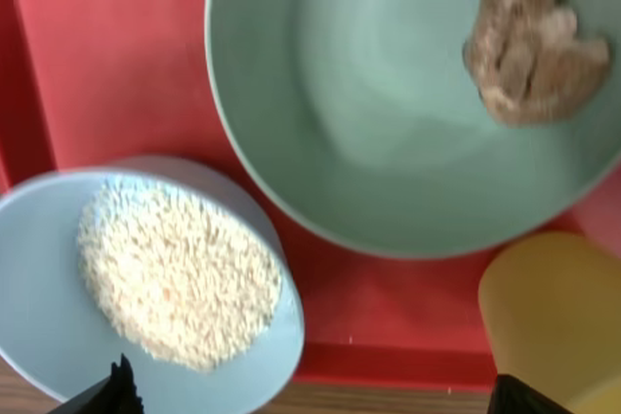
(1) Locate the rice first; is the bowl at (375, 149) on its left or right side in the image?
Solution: right
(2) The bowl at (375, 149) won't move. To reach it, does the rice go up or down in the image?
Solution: up
